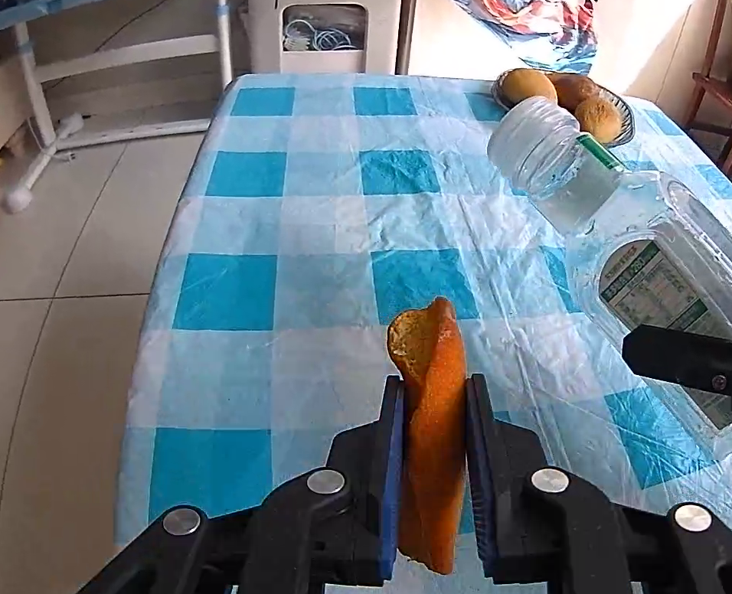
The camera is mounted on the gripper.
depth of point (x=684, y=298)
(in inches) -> 5.2in.
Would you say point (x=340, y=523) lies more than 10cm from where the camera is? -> No
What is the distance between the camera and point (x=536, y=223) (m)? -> That's 0.308m.
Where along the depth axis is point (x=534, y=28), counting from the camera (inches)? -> 36.6in, roughly.
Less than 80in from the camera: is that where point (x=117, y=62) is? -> Yes
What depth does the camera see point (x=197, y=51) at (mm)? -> 990mm, roughly.
